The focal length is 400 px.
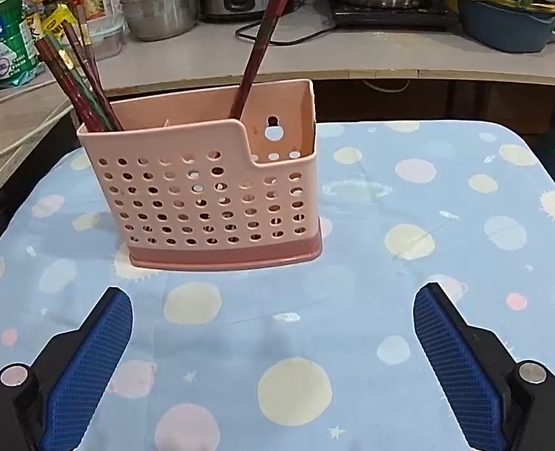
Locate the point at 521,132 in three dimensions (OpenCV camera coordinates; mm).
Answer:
(558, -199, 774)

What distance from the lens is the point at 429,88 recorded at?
2.356ft

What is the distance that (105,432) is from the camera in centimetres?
25.0

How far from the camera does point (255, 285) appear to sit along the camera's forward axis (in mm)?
344

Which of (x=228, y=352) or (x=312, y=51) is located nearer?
(x=228, y=352)

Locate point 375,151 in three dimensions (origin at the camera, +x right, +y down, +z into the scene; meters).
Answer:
(0.120, -0.090, 0.476)

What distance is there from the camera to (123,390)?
0.909ft

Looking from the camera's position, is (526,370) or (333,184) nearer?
(526,370)

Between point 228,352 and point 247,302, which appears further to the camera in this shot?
point 247,302

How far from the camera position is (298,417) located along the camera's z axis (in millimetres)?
255

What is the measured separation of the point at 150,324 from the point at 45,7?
942mm

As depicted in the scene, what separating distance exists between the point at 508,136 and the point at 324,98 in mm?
356

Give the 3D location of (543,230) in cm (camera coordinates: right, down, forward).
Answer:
(27.2, 1.2, 34.4)

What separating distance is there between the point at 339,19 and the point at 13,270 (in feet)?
2.403

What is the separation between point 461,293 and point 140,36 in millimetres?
840

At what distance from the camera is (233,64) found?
2.131ft

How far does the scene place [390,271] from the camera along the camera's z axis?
0.340 meters

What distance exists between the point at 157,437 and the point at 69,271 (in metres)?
0.206

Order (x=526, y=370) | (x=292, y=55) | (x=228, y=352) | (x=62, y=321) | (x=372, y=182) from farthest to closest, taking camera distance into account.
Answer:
1. (x=292, y=55)
2. (x=372, y=182)
3. (x=62, y=321)
4. (x=228, y=352)
5. (x=526, y=370)

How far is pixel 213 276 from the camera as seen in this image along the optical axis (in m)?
0.357

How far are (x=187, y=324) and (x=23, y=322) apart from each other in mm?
173

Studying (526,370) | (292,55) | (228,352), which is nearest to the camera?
(526,370)

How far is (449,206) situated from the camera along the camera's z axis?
38.9 cm
